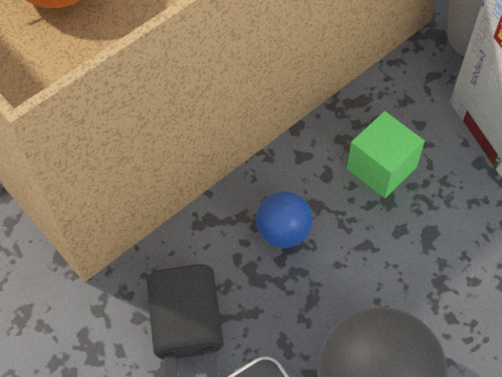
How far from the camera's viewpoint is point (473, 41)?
508mm

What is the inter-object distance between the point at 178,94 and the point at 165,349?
0.455ft

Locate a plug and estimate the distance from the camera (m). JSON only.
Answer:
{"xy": [184, 316], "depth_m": 0.472}

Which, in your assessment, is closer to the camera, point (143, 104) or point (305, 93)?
point (143, 104)

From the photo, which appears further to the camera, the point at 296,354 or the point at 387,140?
the point at 387,140

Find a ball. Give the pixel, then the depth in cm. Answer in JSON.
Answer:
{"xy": [284, 219], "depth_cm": 49.0}

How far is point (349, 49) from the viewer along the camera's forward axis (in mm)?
540

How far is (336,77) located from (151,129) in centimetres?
16.2

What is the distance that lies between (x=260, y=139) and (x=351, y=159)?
2.31 inches

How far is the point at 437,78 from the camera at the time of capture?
577 mm

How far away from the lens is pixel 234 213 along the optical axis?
0.529m

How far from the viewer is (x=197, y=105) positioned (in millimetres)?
457

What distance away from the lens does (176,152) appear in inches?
18.77

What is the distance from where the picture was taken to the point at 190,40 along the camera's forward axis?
410 mm

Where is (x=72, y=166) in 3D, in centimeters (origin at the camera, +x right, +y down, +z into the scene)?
(-8.6, -1.1, 41.4)

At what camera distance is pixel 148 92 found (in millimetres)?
416

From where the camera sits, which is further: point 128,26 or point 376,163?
point 128,26

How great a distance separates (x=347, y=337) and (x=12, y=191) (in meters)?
0.221

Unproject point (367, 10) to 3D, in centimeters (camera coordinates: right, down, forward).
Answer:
(7.1, -10.8, 52.0)
